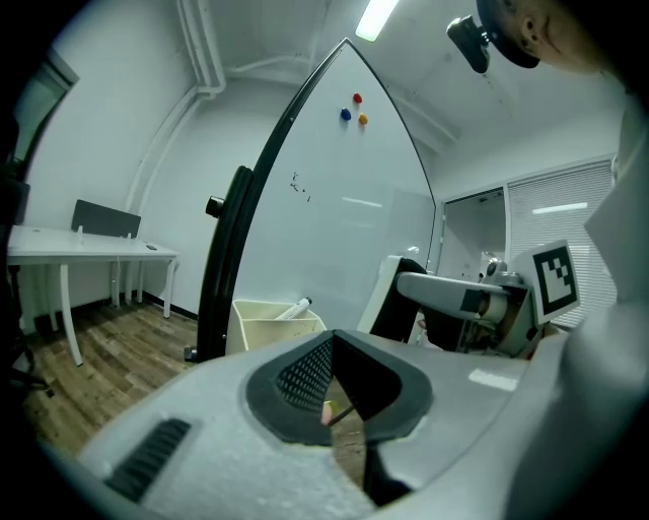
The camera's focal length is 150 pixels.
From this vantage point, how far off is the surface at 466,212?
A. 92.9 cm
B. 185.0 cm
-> B
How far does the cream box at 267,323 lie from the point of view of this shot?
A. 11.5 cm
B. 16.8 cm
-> B
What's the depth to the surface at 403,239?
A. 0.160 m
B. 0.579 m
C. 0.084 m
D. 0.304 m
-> B
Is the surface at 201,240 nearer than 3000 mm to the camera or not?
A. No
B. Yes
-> B
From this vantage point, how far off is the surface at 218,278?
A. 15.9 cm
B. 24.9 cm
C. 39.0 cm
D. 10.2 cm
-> A
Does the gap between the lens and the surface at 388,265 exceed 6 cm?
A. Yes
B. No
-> A
